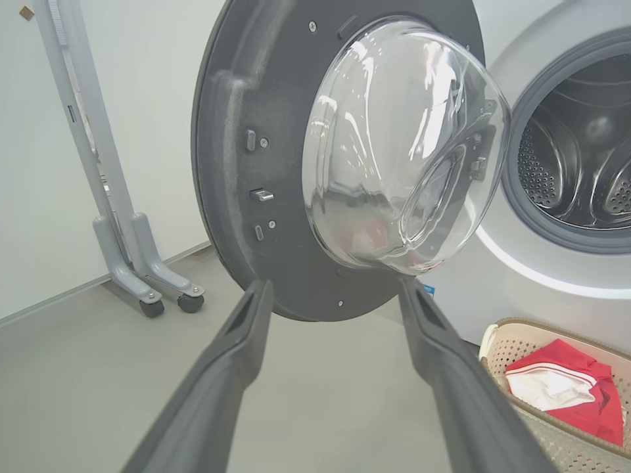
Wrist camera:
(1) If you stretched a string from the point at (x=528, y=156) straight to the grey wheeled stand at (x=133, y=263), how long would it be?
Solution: approx. 757 mm
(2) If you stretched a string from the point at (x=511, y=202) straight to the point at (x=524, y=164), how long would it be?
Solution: approx. 61 mm
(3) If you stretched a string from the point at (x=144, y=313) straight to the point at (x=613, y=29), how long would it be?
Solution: approx. 829 mm
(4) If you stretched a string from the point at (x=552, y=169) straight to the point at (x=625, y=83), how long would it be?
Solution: approx. 142 mm
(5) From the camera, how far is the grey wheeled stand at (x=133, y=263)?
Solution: approx. 672 mm
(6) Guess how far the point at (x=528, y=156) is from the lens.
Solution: approx. 497 mm
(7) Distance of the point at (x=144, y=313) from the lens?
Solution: approx. 592 mm
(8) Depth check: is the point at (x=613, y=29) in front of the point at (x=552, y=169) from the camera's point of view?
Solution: yep
